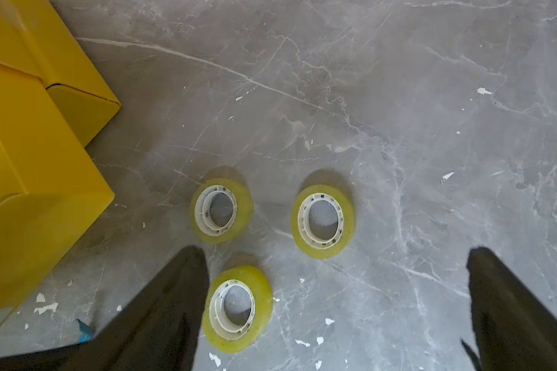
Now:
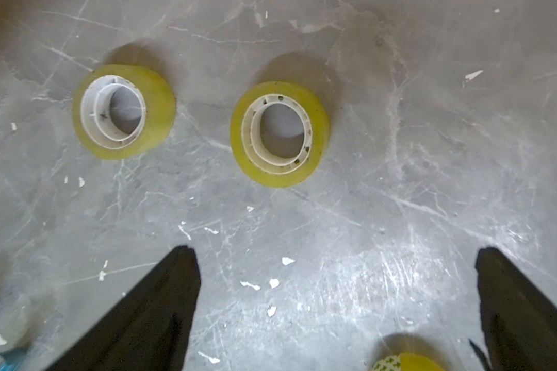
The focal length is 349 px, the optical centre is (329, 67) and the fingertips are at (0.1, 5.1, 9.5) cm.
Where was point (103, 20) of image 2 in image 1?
[208, 149]
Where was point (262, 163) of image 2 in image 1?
[311, 242]
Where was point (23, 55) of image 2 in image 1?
[155, 175]
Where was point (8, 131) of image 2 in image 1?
[140, 228]
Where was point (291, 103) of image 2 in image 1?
[329, 199]
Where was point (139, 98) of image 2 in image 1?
[232, 200]
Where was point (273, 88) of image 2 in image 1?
[317, 189]
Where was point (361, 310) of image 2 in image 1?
[384, 361]
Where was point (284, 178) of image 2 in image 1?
[326, 252]
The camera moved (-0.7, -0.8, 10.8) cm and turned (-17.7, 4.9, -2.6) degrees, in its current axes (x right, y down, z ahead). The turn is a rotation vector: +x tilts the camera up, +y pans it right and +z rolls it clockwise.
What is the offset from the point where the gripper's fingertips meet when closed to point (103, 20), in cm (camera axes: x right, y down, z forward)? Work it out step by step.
Match in image 1: (208, 149)
Lens distortion: small
Without the rotation = (208, 149) rotated by (17.7, -4.9, 2.6) degrees = (175, 34)
Disparity in x = 175 − 103 = 72 px
Pixels from centre = 175 − 329 = -154 px
Depth = (focal length × move right − pixels from centre × move ahead) ÷ disparity = (349 × (-0.7) − (-154) × 10.8) ÷ 72 = (-244.3 − (-1663.2)) ÷ 72 = 1418.9 ÷ 72 = 19.7 cm
Right of the camera ≈ -12.8 cm
Down from the camera ≈ -2.5 cm
From the fingertips = (right, down, depth) − fingertips = (-12.8, -2.5, 19.7) − (0.1, 5.1, 9.5) = (-12.9, -7.6, 10.2) cm
If I closed now, would that point be between the fingertips? no
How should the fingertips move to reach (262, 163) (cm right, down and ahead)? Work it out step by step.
Match in image 1: (311, 242)
Lens distortion: small, but non-square pixels can throw off triangulation
Depth ≈ 16.9 cm
Right of the camera ≈ -3.2 cm
Down from the camera ≈ 4.3 cm
From the fingertips = (right, down, depth) − fingertips = (-3.2, 4.3, 16.9) − (0.1, 5.1, 9.5) = (-3.3, -0.8, 7.4) cm
If I closed now, would that point be between the fingertips? no
